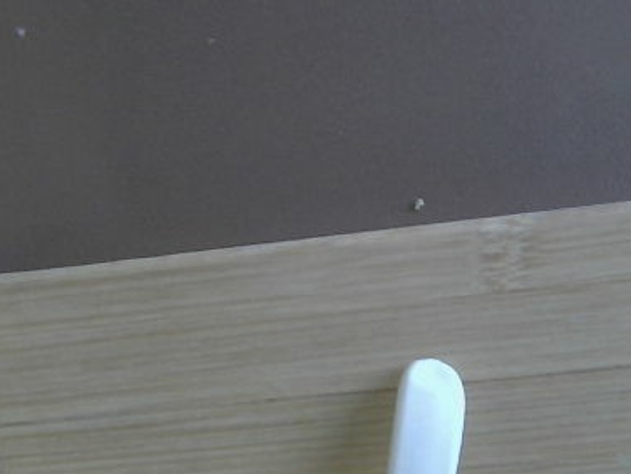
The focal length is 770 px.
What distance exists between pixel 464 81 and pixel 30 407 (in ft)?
0.484

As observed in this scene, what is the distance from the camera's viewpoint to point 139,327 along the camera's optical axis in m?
0.205

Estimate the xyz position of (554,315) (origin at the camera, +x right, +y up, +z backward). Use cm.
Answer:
(6.1, -2.0, -19.7)

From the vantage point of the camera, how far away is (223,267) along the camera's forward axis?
8.03 inches

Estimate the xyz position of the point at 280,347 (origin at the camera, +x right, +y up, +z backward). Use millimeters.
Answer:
(-9, -29, -202)

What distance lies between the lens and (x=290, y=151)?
0.717 ft

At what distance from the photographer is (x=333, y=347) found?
0.660 ft

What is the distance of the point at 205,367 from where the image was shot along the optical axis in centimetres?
20.4

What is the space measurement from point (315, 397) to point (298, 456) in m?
0.016

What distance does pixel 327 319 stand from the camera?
0.201 m

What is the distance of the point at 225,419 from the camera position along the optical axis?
0.203 m

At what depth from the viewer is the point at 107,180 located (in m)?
0.223

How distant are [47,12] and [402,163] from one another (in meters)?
0.110

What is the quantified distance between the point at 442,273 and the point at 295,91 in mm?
66

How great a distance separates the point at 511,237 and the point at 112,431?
117 mm

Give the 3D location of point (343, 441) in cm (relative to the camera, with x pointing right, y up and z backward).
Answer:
(0.7, -5.4, -20.1)

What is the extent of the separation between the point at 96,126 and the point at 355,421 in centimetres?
11.0

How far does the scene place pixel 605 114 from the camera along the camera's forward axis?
212mm

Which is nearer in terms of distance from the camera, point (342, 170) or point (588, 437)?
point (588, 437)

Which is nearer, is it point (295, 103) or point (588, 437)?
point (588, 437)
